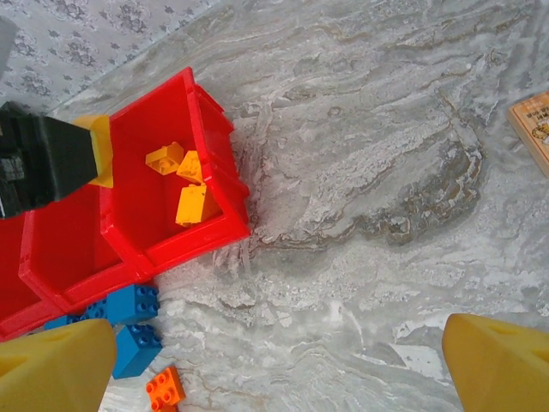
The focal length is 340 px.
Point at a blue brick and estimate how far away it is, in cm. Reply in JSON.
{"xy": [138, 343], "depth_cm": 31.6}
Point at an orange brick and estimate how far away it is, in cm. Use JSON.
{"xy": [165, 390], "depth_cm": 31.0}
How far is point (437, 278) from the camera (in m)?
0.251
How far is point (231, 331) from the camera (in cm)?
31.1
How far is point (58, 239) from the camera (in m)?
0.389
